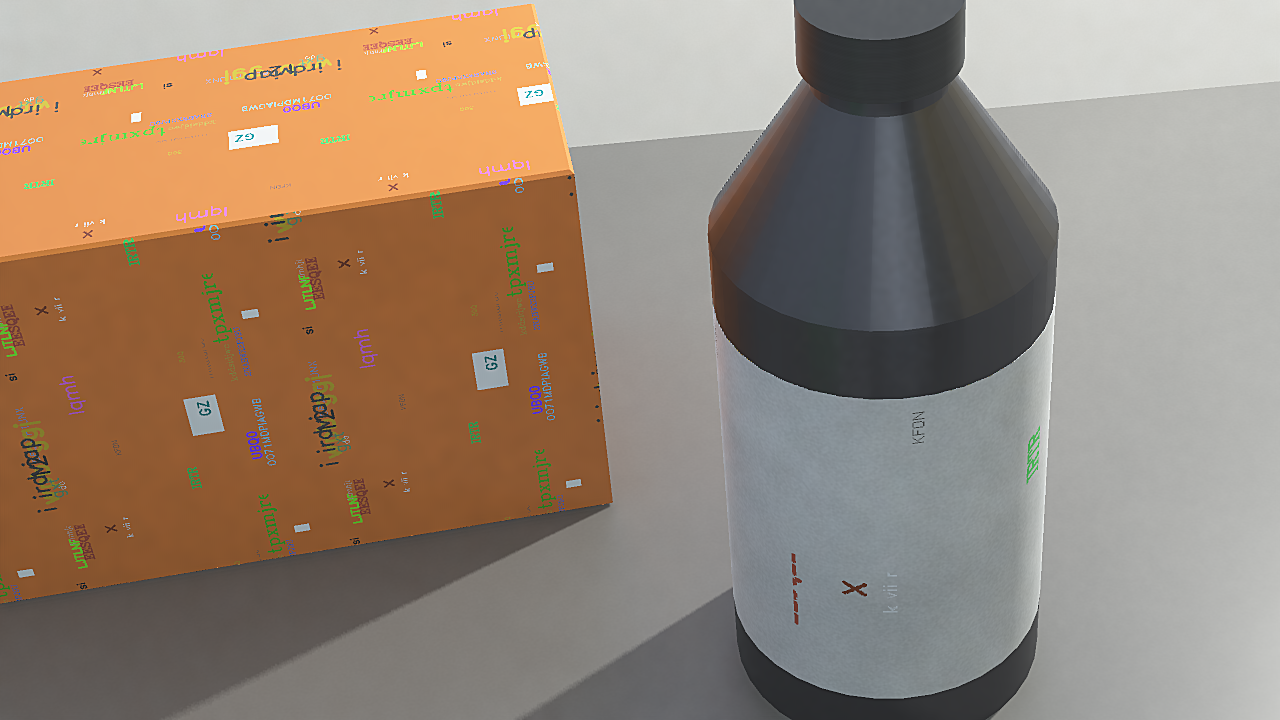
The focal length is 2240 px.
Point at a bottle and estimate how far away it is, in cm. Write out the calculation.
Location: (884, 378)
Edges: (716, 359), (1051, 359)
Size in the image = 1051 − 716 = 335 px
Real size ≈ 6.4 cm
Depth = focal length × real size / size in the image = 2240 × 6.4 / 335 = 42.8 cm
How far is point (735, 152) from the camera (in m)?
0.641
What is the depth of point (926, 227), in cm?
39.5
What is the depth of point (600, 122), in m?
0.896
